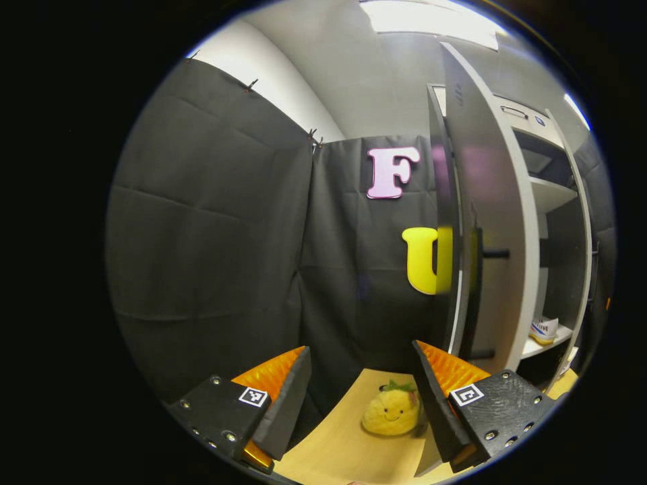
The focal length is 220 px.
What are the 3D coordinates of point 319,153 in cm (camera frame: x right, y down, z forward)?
(-4.8, -73.7, 144.8)

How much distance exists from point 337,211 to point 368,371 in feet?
3.613

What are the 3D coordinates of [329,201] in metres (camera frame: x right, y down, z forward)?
(0.031, -0.289, 1.322)

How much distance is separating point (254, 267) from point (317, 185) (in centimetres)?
72.6

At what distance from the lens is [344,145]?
1.340 metres

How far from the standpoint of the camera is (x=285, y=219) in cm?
131.1

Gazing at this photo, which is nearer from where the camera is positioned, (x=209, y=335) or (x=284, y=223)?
(x=209, y=335)

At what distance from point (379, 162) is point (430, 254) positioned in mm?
686

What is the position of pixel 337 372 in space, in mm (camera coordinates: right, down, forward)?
(52, 964, 1163)

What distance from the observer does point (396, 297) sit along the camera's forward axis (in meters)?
1.004

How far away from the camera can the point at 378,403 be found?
1.660 ft

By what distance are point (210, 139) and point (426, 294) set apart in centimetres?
140.1

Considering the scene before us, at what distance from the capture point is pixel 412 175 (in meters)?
1.059

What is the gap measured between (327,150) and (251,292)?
1169mm

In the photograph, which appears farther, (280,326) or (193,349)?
(280,326)

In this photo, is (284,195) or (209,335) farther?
(284,195)

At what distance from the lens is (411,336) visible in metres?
0.933

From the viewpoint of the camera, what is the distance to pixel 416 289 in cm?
95.0

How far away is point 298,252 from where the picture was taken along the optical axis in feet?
4.580

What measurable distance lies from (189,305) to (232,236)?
1.459 feet

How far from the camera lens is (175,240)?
0.783 meters
